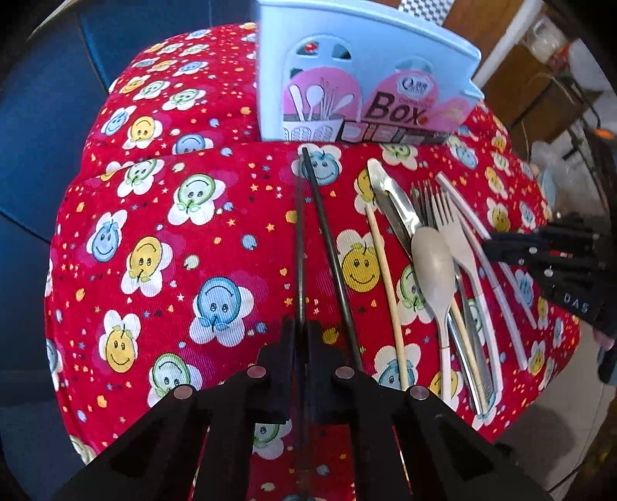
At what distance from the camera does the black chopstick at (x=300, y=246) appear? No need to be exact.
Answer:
~14 centimetres
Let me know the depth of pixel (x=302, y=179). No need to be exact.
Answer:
~15 centimetres
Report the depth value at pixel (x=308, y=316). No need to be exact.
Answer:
~13 centimetres
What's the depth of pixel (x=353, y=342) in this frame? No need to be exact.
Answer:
~13 centimetres
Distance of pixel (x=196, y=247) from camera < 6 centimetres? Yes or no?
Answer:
no
